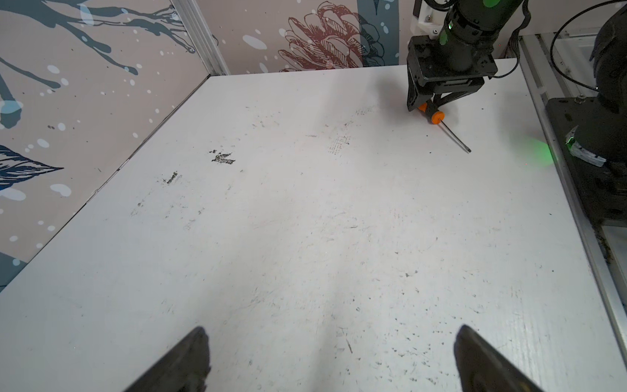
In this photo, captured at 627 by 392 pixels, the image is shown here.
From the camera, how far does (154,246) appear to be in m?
0.365

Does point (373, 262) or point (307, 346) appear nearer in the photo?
point (307, 346)

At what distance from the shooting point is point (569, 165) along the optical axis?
273mm

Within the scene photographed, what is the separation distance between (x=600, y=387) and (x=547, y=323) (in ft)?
0.145

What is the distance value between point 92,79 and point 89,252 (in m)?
0.319

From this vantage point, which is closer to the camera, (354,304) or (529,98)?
(354,304)

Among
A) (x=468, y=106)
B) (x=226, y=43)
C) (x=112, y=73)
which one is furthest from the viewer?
(x=226, y=43)

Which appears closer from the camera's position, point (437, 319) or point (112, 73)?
point (437, 319)

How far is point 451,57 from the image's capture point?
28.5 centimetres

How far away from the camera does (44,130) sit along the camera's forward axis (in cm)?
45.1

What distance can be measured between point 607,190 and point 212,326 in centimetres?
43.7

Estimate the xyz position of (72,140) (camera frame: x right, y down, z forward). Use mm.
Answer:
(-437, -94, 483)

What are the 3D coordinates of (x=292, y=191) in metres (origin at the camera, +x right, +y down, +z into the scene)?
(-0.029, -0.007, 0.366)

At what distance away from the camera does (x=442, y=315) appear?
0.224 m

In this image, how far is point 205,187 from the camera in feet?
1.366

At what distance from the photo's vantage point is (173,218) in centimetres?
39.1

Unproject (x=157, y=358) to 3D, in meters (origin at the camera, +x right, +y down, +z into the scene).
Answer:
(-0.159, 0.156, 0.269)

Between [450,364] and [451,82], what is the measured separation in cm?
29.0

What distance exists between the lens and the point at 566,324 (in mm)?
196

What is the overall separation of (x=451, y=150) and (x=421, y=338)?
0.775 ft

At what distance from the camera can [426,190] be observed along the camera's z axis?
31.0 cm

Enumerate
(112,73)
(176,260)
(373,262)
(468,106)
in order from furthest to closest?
1. (112,73)
2. (468,106)
3. (176,260)
4. (373,262)

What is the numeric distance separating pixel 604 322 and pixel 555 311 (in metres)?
0.033
